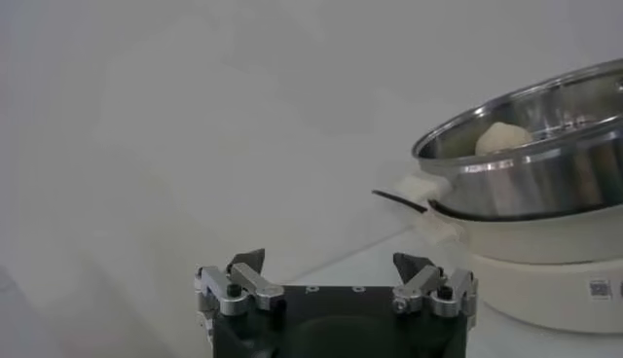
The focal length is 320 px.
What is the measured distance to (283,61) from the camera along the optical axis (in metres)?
0.611

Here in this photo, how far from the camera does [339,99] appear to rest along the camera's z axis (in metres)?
0.642

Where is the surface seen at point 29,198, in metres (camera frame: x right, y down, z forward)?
(-0.505, 0.033, 0.565)

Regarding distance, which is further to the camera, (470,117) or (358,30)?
(358,30)

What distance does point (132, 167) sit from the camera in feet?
1.940

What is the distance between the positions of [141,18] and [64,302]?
54.3cm

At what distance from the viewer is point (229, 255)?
661 millimetres

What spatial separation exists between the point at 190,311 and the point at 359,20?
0.679m

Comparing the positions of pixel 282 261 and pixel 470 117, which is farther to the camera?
pixel 282 261

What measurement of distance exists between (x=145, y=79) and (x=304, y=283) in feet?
1.643

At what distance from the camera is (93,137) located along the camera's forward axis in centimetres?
56.9

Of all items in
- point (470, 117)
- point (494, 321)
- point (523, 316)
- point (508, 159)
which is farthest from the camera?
point (470, 117)

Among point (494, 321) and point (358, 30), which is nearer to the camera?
point (494, 321)

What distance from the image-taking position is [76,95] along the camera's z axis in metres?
0.553

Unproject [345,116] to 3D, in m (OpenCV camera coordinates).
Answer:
(0.065, -0.130, 0.651)

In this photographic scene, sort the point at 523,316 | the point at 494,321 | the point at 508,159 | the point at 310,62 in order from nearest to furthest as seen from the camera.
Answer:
the point at 508,159 < the point at 523,316 < the point at 494,321 < the point at 310,62

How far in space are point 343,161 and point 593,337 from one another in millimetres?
455

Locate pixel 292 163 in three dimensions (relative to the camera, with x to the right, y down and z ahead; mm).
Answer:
(-42, -33, 651)

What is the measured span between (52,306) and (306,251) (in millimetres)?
494

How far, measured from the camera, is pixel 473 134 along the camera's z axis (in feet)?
1.649

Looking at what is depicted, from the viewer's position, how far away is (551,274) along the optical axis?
32.1 cm

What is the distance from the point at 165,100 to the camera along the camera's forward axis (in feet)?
1.917

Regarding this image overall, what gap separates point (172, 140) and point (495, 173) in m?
0.531
